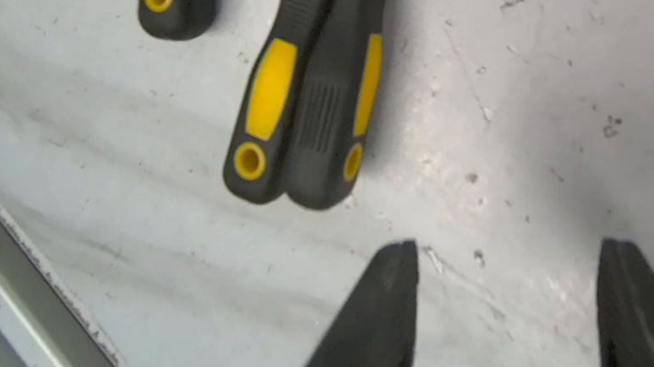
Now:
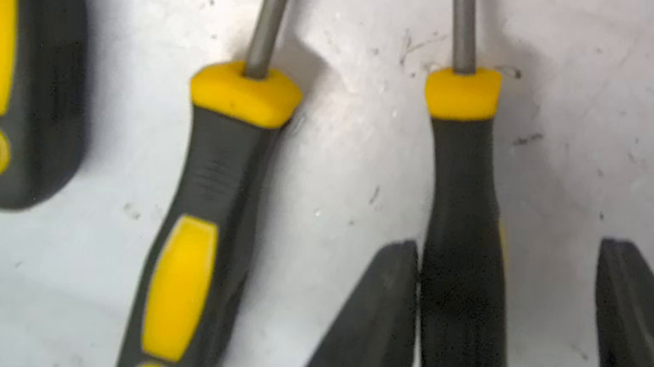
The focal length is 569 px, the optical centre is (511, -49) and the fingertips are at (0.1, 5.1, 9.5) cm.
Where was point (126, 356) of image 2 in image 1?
[235, 138]
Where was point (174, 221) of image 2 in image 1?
[269, 44]
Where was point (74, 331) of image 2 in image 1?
[202, 146]
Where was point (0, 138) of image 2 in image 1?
out of view
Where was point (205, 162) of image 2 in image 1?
[291, 3]
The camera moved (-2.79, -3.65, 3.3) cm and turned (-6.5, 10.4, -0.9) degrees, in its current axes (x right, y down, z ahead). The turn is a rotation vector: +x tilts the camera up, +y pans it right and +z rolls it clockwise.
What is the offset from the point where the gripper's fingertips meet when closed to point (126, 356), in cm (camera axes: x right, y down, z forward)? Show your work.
In image 1: (235, 138)
Lens distortion: small
Corrected for the turn = (235, 138) rotated by (6.5, -10.4, 0.9) degrees = (102, 80)
Disparity in y = 80 - 356 = -276 px
Pixels from centre = 80 - (-49) = 129 px
Depth = (focal length · move down - pixels from centre · move ahead) / disparity = (569 · (-3.65) - 129 · 3.3) / (-276) = (-2076.85 - 425.7) / (-276) = -2502.55 / (-276) = 9.1 cm
Right of the camera ≈ -6.2 cm
Down from the camera ≈ 6.1 cm
From the fingertips = (right, down, depth) - fingertips = (-6.2, 6.1, 9.1) - (0.1, 5.1, 9.5) = (-6.3, 1.0, -0.4) cm
Between the fingers? no
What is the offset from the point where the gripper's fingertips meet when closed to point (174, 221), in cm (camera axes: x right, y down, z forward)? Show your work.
In image 1: (269, 44)
Lens distortion: small
Corrected for the turn = (269, 44) rotated by (6.5, -10.4, 0.9) degrees = (138, -20)
Disparity in y = -20 - 221 = -241 px
Pixels from centre = -20 - (-49) = 29 px
Depth = (focal length · move down - pixels from centre · move ahead) / disparity = (569 · (-3.65) - 29 · 3.3) / (-241) = (-2076.85 - 95.7) / (-241) = -2172.55 / (-241) = 9.0 cm
Right of the camera ≈ -5.4 cm
Down from the camera ≈ 4.0 cm
From the fingertips = (right, down, depth) - fingertips = (-5.4, 4.0, 9.0) - (0.1, 5.1, 9.5) = (-5.5, -1.1, -0.5) cm
Between the fingers? no
